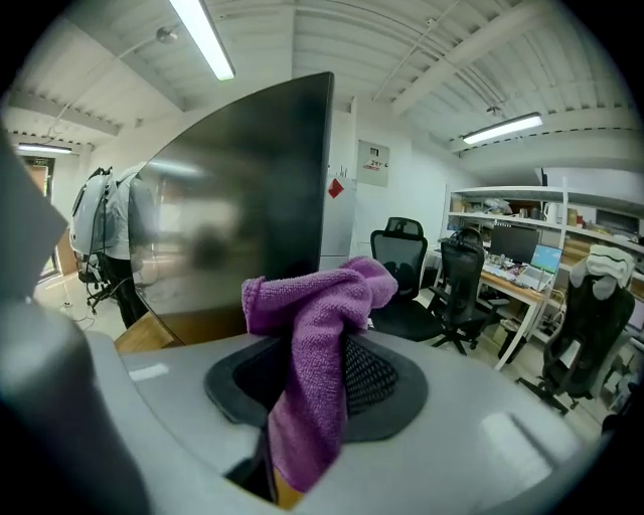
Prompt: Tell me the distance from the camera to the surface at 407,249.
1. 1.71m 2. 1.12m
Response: 2

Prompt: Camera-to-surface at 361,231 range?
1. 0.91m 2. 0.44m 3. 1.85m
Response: 3

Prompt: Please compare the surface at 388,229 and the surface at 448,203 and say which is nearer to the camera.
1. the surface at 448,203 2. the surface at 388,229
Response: 2

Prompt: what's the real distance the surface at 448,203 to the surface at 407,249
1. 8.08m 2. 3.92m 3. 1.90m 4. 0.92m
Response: 3

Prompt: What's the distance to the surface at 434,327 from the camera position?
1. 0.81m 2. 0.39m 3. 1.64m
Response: 1

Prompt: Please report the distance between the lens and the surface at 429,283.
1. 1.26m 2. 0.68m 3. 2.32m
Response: 3

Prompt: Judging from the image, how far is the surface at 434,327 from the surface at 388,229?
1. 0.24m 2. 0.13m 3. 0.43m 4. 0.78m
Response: 4

